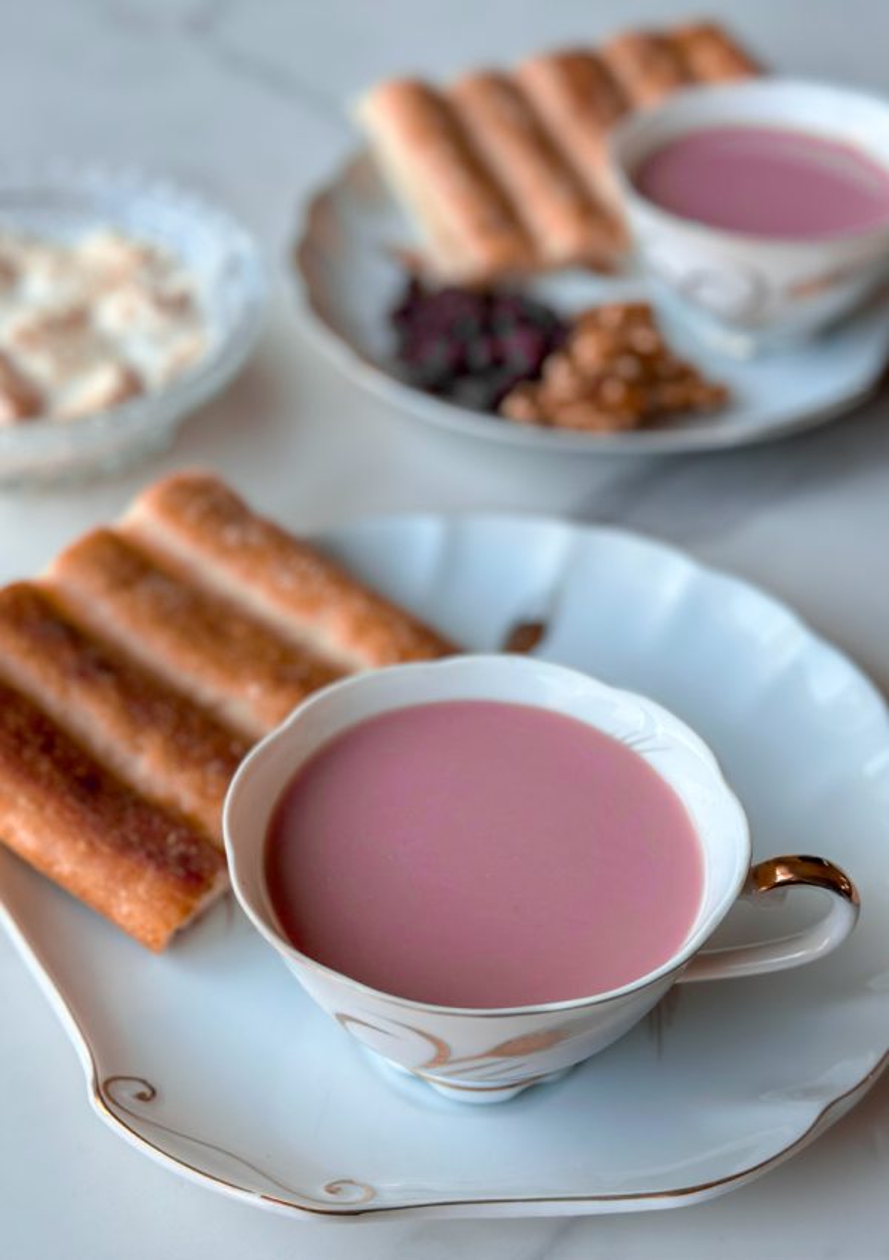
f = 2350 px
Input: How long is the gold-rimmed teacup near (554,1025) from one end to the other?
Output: Around 4.6 inches, longest side.
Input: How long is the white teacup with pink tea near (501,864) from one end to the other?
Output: Around 4.7 inches, longest side.
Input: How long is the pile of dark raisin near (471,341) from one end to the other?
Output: Around 1.8 inches, longest side.
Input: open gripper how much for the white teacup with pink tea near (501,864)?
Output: I'd say 3.3 inches.
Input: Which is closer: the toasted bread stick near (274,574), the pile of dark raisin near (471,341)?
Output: That's the toasted bread stick.
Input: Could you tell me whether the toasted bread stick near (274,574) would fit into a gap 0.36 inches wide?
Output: no
